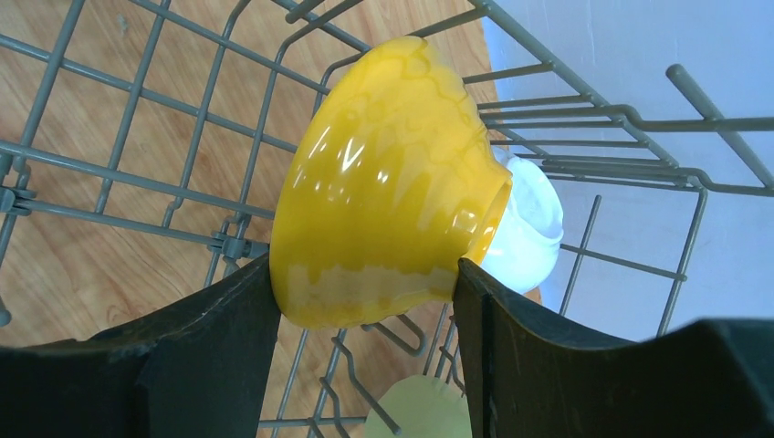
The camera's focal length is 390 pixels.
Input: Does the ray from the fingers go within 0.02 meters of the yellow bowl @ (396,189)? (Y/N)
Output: N
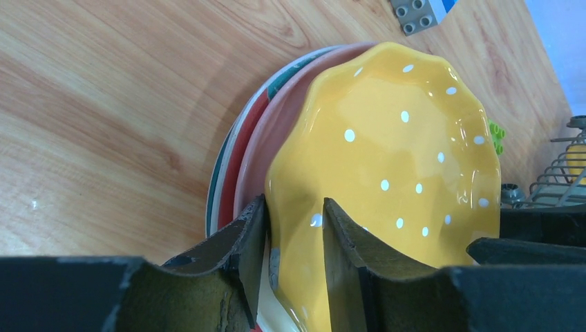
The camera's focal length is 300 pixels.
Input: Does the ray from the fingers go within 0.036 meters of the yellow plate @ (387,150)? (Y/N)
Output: N
